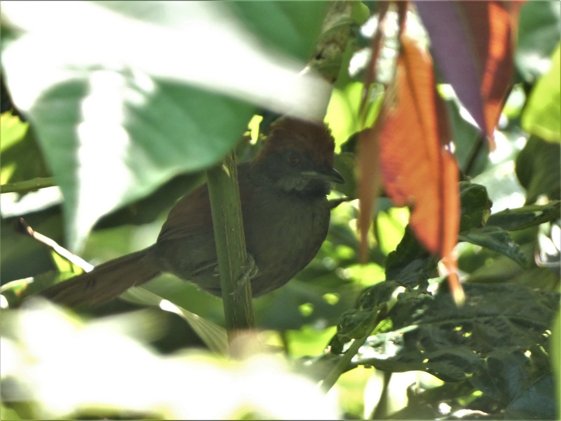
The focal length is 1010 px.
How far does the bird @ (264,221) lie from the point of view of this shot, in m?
0.527m.

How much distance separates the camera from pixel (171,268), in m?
0.541m.

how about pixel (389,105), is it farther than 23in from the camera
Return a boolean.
False

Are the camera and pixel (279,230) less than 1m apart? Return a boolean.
True

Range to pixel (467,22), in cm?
23.7cm.

